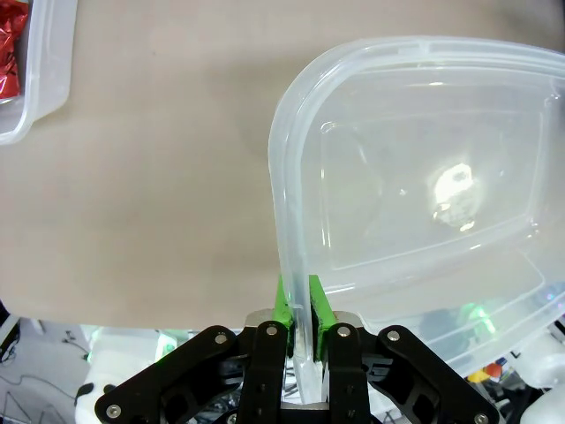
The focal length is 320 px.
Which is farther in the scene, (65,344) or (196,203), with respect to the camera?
(65,344)

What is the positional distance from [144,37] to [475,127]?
0.35 m

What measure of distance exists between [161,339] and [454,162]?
1.842 feet

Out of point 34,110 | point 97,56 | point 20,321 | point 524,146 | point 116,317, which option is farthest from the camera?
point 20,321

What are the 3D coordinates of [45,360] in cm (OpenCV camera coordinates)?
(-159.3, 97.0, 156.7)

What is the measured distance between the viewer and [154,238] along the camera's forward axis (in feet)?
1.13

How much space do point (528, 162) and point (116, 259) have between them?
1.731 ft

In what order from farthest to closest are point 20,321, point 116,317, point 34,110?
point 20,321 > point 116,317 > point 34,110

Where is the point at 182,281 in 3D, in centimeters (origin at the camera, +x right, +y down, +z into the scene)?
(-12.1, 7.8, 36.9)

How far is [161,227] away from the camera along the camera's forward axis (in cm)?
33.9

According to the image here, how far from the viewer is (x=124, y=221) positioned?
0.33m

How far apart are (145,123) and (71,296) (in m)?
0.27

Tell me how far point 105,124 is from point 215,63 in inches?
5.15

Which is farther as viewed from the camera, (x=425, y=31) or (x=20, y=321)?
(x=20, y=321)

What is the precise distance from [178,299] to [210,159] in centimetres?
18.4

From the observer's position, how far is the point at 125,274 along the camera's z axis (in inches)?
14.11

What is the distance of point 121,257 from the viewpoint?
0.35 m

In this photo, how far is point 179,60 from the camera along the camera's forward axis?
27.2 centimetres

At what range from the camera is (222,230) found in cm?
34.7

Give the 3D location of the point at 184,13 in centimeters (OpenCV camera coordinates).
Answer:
(-9.4, -19.4, 25.4)

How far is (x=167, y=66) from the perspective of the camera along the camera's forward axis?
10.76 inches

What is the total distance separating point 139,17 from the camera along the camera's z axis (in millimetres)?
249
